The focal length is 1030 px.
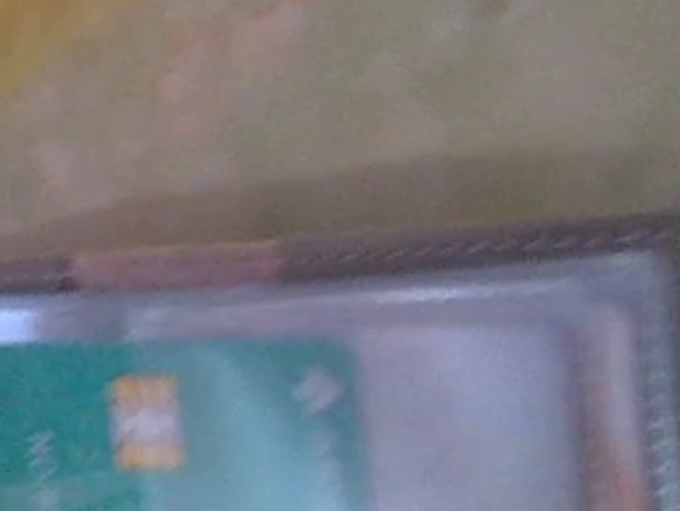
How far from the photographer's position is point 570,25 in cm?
11.5

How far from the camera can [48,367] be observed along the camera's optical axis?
170mm

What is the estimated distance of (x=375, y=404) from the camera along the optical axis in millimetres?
127

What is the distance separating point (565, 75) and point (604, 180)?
12mm

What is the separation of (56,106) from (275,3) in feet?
0.167

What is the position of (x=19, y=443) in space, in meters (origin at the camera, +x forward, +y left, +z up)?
(0.176, 0.057, -0.033)

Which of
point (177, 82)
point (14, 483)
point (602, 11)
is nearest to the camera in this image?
point (602, 11)

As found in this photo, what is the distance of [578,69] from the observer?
0.376 feet

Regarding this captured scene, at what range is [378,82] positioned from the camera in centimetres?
13.1

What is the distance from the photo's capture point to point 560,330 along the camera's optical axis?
4.51 inches

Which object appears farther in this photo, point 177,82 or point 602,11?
point 177,82

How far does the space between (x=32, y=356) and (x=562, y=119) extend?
10.1 centimetres

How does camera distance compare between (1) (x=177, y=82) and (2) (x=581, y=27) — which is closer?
(2) (x=581, y=27)

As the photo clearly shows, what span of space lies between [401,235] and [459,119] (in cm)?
1.5

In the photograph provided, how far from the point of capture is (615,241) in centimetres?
11.2

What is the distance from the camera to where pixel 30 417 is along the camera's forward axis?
6.84 inches

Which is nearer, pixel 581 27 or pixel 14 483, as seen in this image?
pixel 581 27

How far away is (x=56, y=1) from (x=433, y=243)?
0.086 metres

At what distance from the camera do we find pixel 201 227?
0.152 m

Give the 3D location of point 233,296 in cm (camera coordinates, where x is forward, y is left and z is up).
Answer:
(14.4, 1.5, -0.6)

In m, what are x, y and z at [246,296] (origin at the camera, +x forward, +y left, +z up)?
(0.142, 0.013, -0.006)

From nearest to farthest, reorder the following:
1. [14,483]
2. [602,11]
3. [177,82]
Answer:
[602,11] → [177,82] → [14,483]

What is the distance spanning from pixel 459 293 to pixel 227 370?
0.126ft
